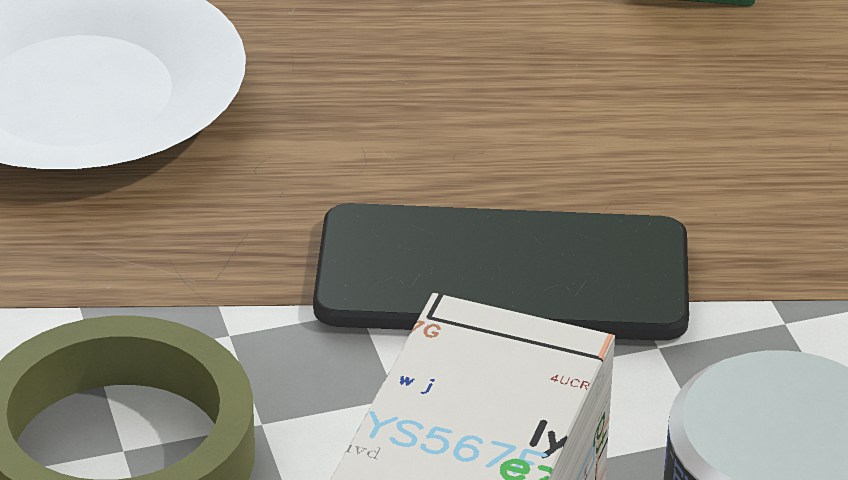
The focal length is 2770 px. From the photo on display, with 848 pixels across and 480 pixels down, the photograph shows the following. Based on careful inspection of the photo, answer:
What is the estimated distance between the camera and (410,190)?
1.127 meters

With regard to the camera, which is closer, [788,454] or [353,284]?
[788,454]

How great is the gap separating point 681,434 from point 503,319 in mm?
93

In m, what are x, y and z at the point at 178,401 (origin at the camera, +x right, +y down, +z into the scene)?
(-0.091, 0.060, 1.028)

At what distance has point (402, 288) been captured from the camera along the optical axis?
1.066 metres

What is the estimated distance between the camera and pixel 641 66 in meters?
1.196

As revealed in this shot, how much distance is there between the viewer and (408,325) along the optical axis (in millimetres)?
1056

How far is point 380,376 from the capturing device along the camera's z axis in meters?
1.040

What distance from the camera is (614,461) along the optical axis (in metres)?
1.005

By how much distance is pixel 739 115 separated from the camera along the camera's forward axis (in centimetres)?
116.9

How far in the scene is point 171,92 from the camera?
1.172 meters

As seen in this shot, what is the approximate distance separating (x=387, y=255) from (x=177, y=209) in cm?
9.4

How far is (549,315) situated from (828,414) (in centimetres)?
20.9

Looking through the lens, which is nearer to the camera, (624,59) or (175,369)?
(175,369)

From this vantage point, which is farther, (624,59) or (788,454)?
(624,59)

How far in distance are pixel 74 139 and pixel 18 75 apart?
0.053m

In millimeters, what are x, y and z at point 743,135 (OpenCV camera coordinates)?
(133, -44, 1158)
